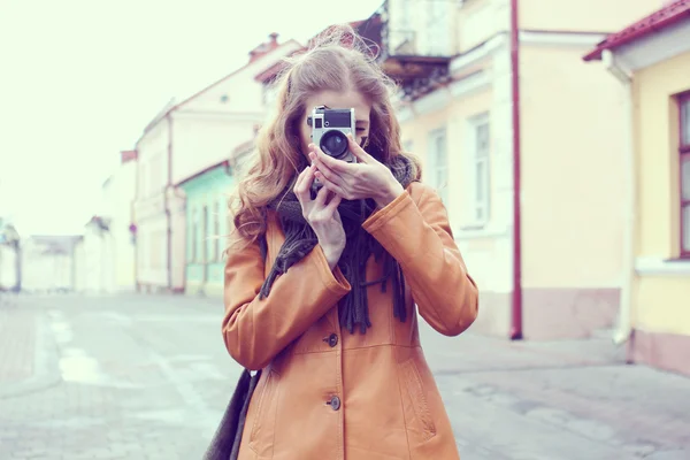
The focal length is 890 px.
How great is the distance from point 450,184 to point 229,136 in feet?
79.2

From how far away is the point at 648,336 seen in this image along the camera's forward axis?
10.0 m

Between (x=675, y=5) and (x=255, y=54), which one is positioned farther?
(x=255, y=54)

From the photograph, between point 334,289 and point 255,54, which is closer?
point 334,289

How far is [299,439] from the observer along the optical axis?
182cm

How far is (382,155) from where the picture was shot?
2.07m

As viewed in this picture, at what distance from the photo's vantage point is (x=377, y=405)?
181 centimetres

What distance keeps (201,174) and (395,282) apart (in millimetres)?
32303

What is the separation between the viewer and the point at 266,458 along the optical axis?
73.4 inches

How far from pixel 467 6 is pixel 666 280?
22.6ft

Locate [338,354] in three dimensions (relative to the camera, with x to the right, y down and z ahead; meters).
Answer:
(-0.01, 0.26, 1.85)

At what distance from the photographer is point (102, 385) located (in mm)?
9117

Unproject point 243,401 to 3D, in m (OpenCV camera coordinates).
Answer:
(-0.24, 0.40, 2.09)

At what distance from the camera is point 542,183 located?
13.5 m

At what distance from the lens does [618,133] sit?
13609 millimetres

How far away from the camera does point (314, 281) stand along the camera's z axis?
184cm

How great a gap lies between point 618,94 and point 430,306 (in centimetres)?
1270

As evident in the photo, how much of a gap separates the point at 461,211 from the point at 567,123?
2640 mm

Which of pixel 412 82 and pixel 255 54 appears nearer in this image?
pixel 412 82

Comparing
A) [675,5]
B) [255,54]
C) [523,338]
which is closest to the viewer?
[675,5]

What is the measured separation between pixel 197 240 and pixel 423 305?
34.8 m

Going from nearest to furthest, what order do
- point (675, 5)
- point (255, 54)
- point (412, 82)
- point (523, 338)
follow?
point (675, 5) < point (523, 338) < point (412, 82) < point (255, 54)

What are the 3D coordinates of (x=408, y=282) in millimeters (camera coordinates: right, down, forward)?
(131, 107, 1819)
